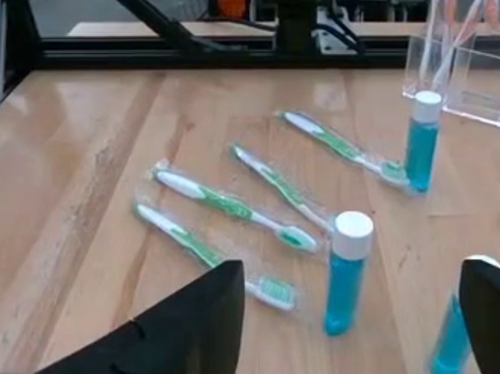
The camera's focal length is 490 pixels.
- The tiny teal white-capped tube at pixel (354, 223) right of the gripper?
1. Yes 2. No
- 1.
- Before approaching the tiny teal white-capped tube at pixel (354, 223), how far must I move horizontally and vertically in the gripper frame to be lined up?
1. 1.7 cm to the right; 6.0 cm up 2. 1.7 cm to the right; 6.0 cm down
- 2.
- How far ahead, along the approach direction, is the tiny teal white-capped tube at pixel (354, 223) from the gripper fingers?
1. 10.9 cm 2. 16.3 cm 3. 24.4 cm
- 2.
